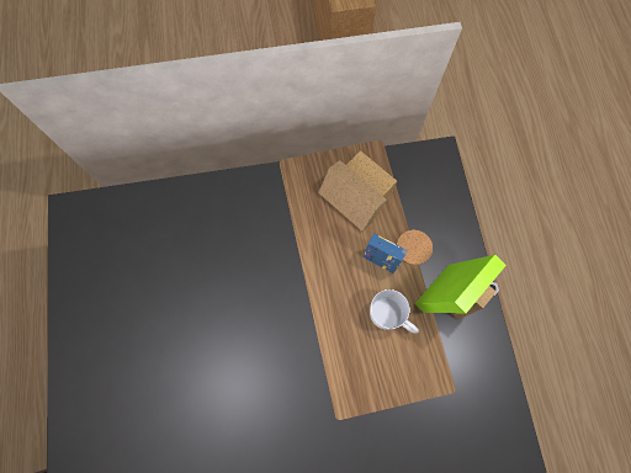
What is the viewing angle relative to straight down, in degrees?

17 deg

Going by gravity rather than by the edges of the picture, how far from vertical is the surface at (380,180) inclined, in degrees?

90 deg

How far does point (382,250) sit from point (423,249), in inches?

7.1 in

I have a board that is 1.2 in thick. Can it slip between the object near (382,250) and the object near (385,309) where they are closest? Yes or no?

yes

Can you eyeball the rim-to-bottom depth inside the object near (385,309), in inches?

2.9 in

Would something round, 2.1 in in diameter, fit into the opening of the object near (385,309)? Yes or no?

yes

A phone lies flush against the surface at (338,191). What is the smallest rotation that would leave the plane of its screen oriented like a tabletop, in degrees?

68 deg

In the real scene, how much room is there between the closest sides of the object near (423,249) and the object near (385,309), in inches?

4.0 in

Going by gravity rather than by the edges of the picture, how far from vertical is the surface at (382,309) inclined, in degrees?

90 deg

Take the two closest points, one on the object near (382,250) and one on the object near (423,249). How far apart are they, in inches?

0.6 in

